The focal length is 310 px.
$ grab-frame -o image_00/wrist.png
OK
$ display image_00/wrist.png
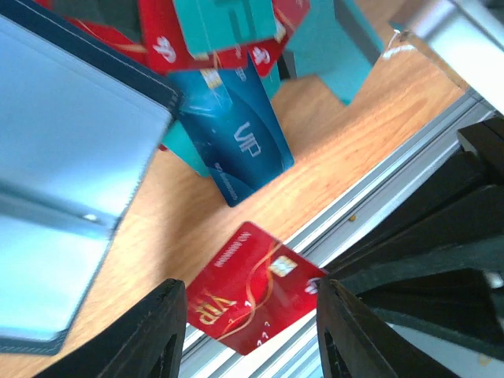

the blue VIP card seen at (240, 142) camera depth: 185 mm
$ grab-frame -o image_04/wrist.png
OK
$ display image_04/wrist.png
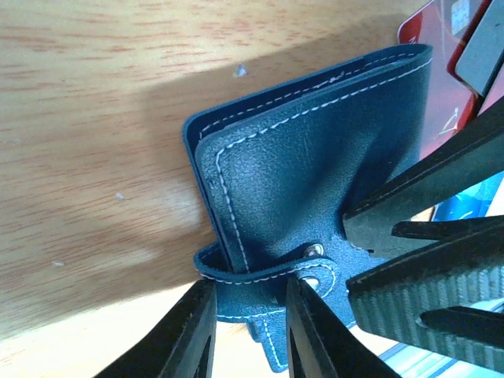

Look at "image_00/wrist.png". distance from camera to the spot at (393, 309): 122 mm
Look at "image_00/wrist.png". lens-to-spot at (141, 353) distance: 66 mm
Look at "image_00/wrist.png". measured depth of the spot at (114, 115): 141 mm
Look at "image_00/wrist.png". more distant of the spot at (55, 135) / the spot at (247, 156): the spot at (247, 156)
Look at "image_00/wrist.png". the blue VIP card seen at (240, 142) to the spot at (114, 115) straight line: 72 mm
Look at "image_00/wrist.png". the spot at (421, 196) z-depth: 118 mm
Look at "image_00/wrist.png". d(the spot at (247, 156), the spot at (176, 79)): 60 mm
